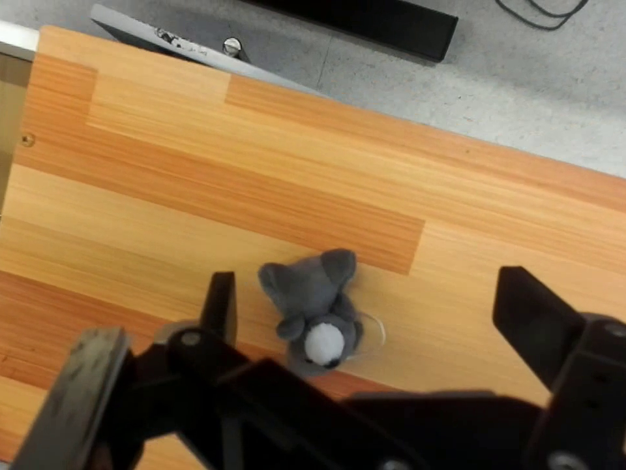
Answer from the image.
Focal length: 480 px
Q: distance between the wooden countertop at (198, 202) and the grey plush toy at (305, 290)?
Answer: 7.4 centimetres
Estimate how far from the lens the wooden countertop at (198, 202) is.
Answer: 25.0 centimetres
What's the z-distance of the grey plush toy at (305, 290) from the camera?
Answer: 23.5 centimetres
Who is nearer to the camera, point (210, 337) or point (413, 246)?
Answer: point (210, 337)
Are the camera and point (394, 400) separated by more than 4 centimetres? True or false?
Answer: true
Taking 10 centimetres as the threshold, is point (190, 227) beyond it from the camera? True or false?
Answer: true
What's the depth to point (287, 94)?
Answer: 24.8 centimetres
What distance is point (348, 390) from the camera at?
Answer: 25.7 centimetres
